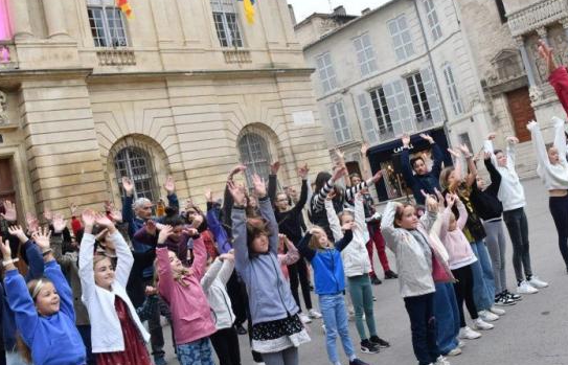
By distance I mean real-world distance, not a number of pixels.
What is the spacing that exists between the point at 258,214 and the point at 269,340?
1073 mm

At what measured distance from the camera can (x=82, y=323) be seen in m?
5.58

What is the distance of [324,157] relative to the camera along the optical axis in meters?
19.3

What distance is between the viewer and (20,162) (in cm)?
1312

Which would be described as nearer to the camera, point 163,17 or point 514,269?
point 514,269

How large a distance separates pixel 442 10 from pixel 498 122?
21.4 feet

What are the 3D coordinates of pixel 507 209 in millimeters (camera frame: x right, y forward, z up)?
(3034, 7235, -367)

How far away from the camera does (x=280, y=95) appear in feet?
60.6

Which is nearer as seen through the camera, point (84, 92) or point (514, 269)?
point (514, 269)

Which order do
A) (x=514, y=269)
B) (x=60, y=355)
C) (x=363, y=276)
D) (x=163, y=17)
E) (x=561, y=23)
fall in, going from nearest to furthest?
(x=60, y=355) → (x=363, y=276) → (x=514, y=269) → (x=163, y=17) → (x=561, y=23)

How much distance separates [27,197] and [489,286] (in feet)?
36.8

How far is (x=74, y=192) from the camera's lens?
1331 cm

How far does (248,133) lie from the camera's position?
59.1ft

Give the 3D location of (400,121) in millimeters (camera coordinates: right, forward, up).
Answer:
(6953, 31735, 3641)

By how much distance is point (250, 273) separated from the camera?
445cm

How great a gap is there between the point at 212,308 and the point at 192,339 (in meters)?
0.61

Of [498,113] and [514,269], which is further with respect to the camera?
[498,113]

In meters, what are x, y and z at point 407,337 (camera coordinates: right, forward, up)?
(1.46, 6.33, -1.83)

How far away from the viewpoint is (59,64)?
1353 cm

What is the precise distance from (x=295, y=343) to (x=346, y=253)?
205 cm

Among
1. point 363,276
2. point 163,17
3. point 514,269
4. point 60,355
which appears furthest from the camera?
point 163,17

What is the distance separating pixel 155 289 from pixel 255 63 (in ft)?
45.7

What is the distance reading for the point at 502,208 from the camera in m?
7.09
